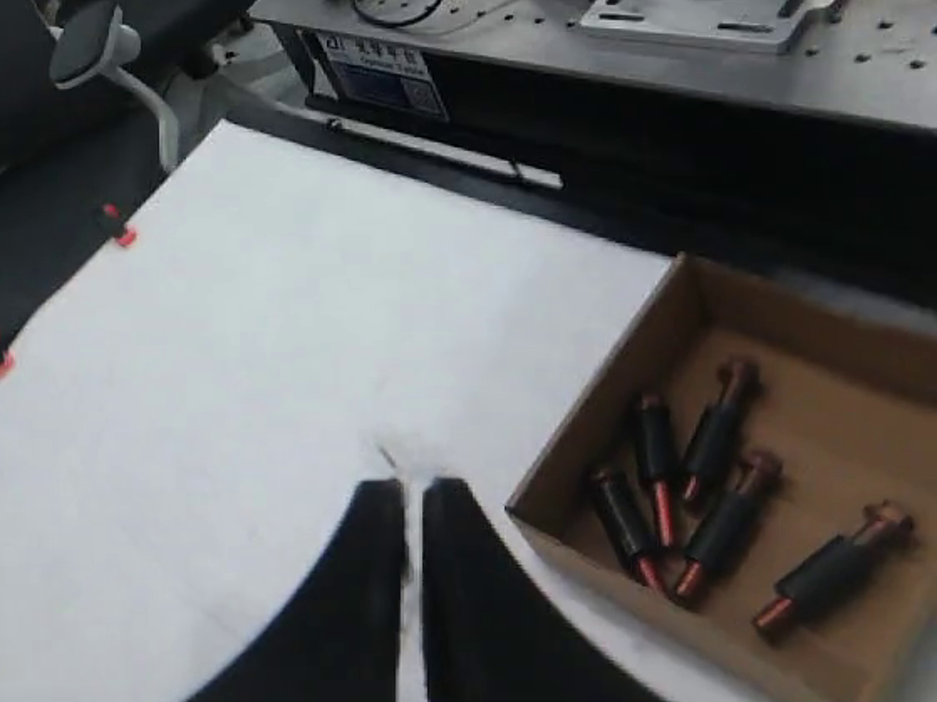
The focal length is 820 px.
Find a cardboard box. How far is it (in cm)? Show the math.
Pixel: (820, 411)
Edge pixels: (676, 639), (869, 321)
Span in the image = √((869 - 676)² + (639 - 321)²) = 372 px
Physical span ≈ 15.1 cm
Distance = focal length × physical span / span in the image = 820 × 15.1 / 372 = 33.3 cm
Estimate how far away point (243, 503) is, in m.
0.467
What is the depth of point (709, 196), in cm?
47.8
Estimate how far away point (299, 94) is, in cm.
74.5
